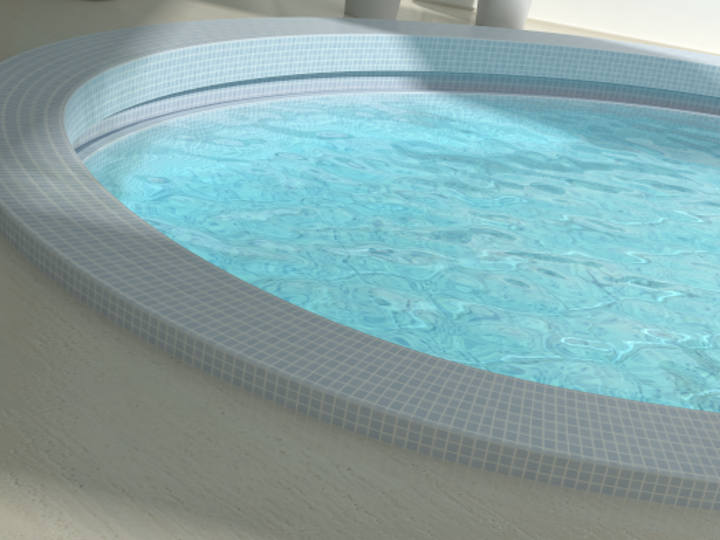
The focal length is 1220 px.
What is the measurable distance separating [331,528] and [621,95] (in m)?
5.95

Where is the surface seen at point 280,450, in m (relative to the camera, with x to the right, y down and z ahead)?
(-0.17, 0.40, 2.67)

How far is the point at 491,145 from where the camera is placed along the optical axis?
631cm

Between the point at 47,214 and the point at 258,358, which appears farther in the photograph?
the point at 47,214

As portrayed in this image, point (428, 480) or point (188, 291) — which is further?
point (188, 291)

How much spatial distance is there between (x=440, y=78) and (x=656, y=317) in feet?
10.4

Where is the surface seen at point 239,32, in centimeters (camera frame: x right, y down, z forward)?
(-59, -118, 618)

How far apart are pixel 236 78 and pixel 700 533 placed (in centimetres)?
404

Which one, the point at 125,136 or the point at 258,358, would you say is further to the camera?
the point at 125,136

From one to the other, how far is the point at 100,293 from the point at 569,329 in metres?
1.76

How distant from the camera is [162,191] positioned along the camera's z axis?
4.86 meters

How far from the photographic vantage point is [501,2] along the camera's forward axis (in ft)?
25.9

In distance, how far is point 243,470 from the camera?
257 centimetres

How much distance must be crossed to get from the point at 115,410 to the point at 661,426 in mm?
1277

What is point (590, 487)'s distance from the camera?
8.84 feet

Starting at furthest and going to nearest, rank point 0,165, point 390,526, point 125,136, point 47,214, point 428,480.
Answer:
point 125,136 > point 0,165 > point 47,214 > point 428,480 > point 390,526

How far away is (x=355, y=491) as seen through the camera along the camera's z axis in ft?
8.41

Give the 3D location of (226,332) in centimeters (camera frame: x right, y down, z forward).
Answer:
(-32, 15, 300)

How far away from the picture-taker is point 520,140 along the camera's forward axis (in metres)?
6.51

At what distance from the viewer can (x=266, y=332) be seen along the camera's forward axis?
3.03m

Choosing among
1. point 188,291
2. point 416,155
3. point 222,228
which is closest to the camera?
point 188,291

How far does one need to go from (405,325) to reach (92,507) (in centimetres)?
181

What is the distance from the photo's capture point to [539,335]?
13.6 ft
